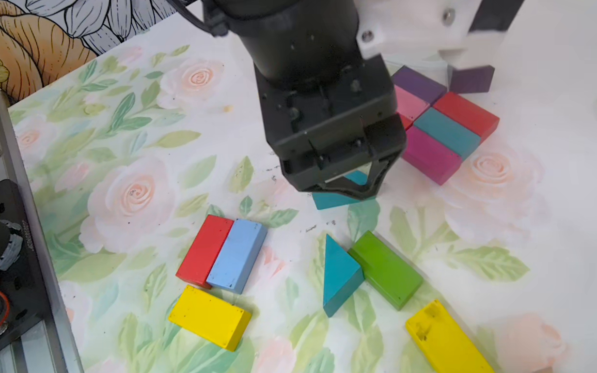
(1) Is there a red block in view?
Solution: Yes.
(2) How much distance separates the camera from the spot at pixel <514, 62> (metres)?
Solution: 0.344m.
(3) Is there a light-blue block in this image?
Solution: Yes.
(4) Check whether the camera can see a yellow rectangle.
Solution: Yes.
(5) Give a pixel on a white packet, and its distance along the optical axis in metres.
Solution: I can't tell, because I don't see any white packet.
